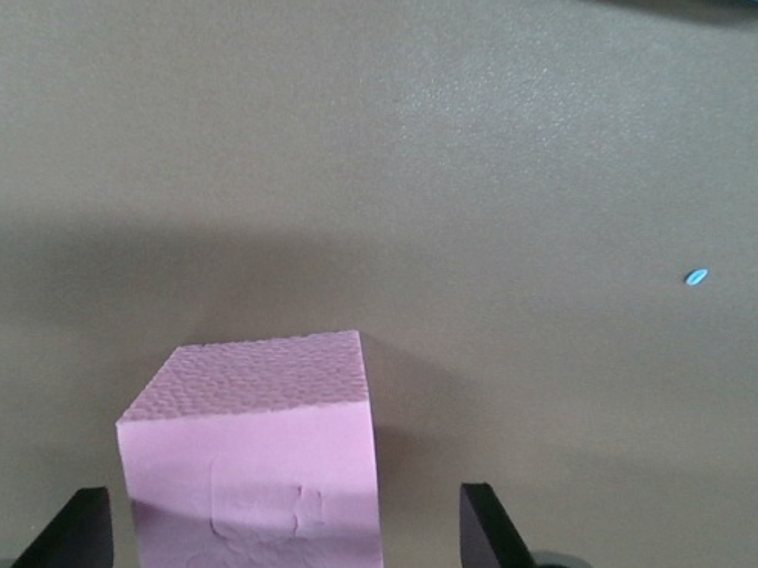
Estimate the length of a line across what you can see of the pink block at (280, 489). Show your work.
Physical size ≈ 5.4 cm
Edge pixels: (132, 503), (376, 481)
Size in the image = √((376 - 132)² + (503 - 481)²) = 245 px
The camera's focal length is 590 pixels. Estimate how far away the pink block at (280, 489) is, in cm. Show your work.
Distance from the camera = focal length × physical size / size in the image = 590 × 5.4 / 245 = 13.0 cm
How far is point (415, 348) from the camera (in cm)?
19.2
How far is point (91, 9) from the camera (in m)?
0.174
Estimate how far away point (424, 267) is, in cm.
18.7
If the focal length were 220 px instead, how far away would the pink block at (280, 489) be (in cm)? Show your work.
Distance from the camera = focal length × physical size / size in the image = 220 × 5.4 / 245 = 4.8 cm
